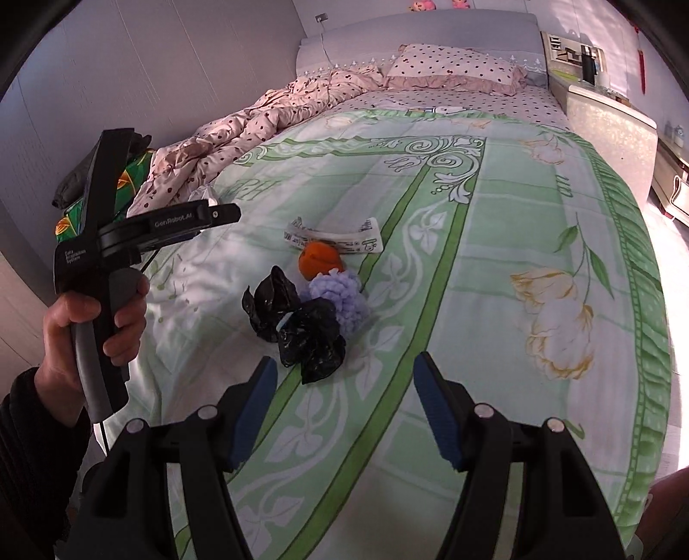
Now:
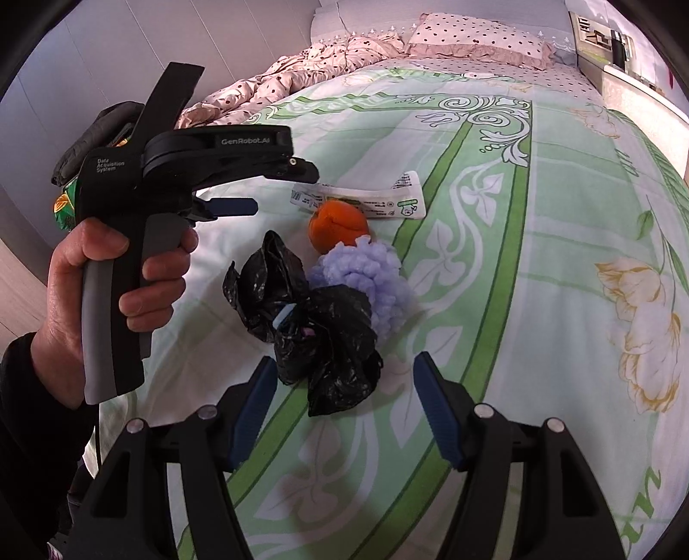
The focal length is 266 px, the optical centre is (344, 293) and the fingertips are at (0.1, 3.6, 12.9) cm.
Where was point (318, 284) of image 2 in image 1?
[306, 299]
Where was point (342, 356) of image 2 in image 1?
[323, 344]
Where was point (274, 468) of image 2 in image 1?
[279, 423]
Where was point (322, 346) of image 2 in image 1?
[309, 339]
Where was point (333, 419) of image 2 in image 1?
[318, 385]
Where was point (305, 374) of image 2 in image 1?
[299, 360]
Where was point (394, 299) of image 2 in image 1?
[354, 308]
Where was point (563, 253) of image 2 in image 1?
[486, 270]
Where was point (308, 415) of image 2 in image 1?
[302, 384]
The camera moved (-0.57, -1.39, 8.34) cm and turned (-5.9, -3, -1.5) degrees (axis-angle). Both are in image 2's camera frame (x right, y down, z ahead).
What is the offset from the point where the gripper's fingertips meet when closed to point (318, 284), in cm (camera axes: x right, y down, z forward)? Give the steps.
Match in image 1: (306, 299)
Lens distortion: small
Corrected for the turn = (306, 299) rotated by (5.9, 3, 1.5) degrees = (320, 271)
Disparity in y = 271 − 284 = -13 px
Pixels from centre = 271 − 293 = -22 px
Depth = (focal length × move down − pixels from centre × move ahead) / disparity = (266 × (-1.39) − (-22) × 8.34) / (-13) = (-369.74 − (-183.48)) / (-13) = -186.26 / (-13) = 14.3 cm
Right of the camera = (x − centre x) × depth / focal length = (318 − 344) × 14.3 / 266 = -1.4 cm
Down from the camera = (y − centre y) × depth / focal length = (284 − 293) × 14.3 / 266 = -0.5 cm
Offset = (right, down, depth) − fingertips = (-1.4, -0.5, 14.3) − (0.1, 3.6, 12.9) = (-1.5, -4.1, 1.4) cm
If I closed now, would that point be between the fingertips? no
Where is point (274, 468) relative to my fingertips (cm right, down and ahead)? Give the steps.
Match in image 1: (279, 423)
Lens distortion: too large to triangulate
Depth by eye ≈ 12.2 cm
Right of the camera ≈ -4.0 cm
Down from the camera ≈ 9.8 cm
Offset = (right, down, depth) − fingertips = (-4.0, 9.8, 12.2) − (0.1, 3.6, 12.9) = (-4.1, 6.2, -0.7) cm
If I closed now, would that point be between the fingertips? no
